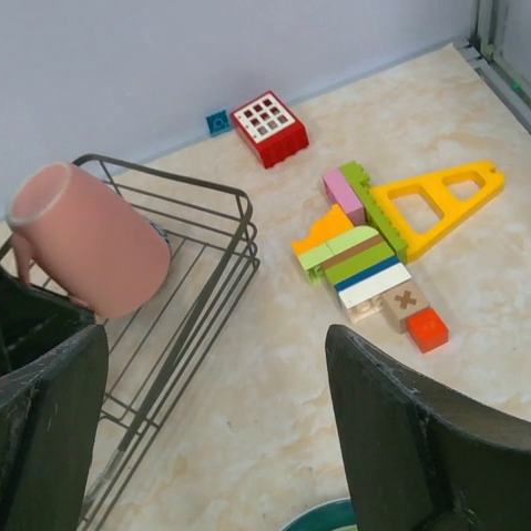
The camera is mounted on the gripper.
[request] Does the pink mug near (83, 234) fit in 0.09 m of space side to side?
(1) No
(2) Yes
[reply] 2
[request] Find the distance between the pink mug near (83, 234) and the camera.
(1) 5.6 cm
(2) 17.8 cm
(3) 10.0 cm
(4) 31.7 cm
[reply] 4
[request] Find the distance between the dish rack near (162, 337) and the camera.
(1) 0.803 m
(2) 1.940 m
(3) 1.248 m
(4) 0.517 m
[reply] 4
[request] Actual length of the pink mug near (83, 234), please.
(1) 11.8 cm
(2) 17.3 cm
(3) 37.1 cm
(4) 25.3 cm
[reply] 1
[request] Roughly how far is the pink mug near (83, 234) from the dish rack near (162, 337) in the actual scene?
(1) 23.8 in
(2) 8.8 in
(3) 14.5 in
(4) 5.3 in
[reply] 2
